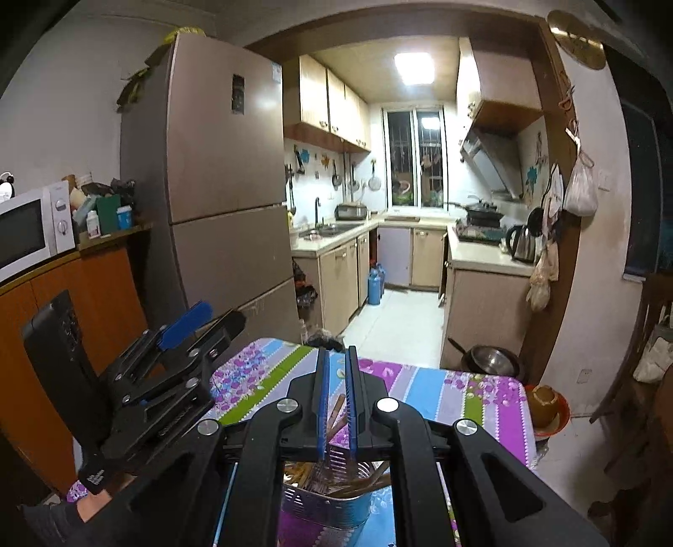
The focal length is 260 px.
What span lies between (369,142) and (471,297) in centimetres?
241.5

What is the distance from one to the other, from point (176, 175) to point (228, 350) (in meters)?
0.633

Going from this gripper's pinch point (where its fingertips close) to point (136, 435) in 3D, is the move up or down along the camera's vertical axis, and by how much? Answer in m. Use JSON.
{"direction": "down", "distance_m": 0.036}

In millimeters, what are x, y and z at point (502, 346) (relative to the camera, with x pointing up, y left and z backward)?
(-359, -1011, -1305)

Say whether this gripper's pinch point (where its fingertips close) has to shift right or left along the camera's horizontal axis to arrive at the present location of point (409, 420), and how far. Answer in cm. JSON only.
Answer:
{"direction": "right", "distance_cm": 2.1}

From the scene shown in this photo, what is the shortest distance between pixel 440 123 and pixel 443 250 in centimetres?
165.6

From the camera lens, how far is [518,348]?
1258mm

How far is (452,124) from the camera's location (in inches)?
97.78

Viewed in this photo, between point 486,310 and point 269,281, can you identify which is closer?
point 269,281

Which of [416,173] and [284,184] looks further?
[416,173]

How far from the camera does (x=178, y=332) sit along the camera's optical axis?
190 millimetres

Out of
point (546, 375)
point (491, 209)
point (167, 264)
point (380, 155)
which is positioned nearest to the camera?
point (167, 264)

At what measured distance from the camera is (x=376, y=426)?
0.071m

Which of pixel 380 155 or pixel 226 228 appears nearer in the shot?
pixel 226 228

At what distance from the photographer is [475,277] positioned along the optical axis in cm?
124.2

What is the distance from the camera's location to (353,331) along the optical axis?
2.208m

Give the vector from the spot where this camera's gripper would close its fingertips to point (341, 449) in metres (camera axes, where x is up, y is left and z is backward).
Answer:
(-0.162, -0.007, -0.143)

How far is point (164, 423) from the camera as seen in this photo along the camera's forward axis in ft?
0.313

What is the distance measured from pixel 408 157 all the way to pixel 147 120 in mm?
3009

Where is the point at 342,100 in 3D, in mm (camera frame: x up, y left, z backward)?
(1770, -69, -2001)

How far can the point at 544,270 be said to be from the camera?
90.9 cm

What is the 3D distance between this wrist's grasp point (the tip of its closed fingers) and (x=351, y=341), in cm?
198.4

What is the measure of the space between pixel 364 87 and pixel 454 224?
1782mm

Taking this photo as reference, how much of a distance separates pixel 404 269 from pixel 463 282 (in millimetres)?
1608

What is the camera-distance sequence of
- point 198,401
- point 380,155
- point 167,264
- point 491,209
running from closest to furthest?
point 198,401 < point 167,264 < point 491,209 < point 380,155

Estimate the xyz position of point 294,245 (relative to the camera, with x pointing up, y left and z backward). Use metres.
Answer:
(0.288, 0.278, -1.765)

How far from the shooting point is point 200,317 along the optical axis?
0.209 m
